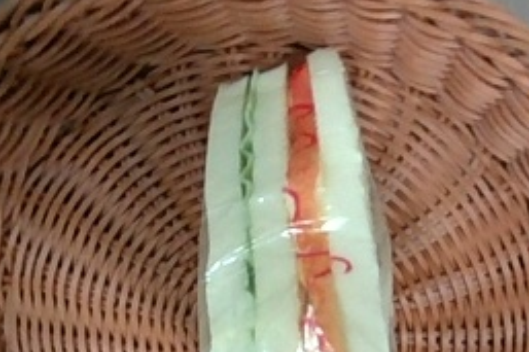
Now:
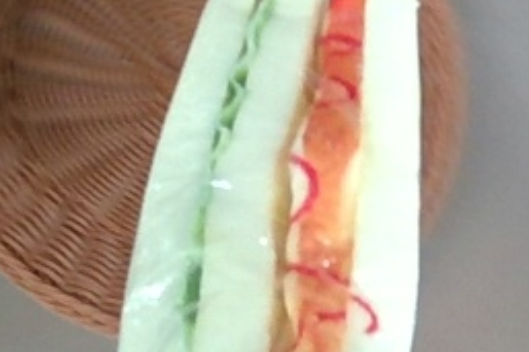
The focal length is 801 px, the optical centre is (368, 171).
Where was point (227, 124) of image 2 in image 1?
moved
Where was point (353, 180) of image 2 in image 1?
moved
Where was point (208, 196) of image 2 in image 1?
moved
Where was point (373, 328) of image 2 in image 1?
moved
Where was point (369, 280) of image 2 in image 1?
moved
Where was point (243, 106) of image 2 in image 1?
moved
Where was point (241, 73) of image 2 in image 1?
moved
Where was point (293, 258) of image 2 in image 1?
moved
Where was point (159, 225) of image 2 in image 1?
moved
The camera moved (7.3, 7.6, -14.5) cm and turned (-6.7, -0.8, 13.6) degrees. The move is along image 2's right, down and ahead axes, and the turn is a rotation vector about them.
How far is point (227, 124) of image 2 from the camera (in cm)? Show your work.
In image 1: it moved, so can't triangulate
Depth by eye ≈ 13.5 cm
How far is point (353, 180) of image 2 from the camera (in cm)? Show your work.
In image 1: it moved, so can't triangulate
Depth by eye ≈ 12.8 cm
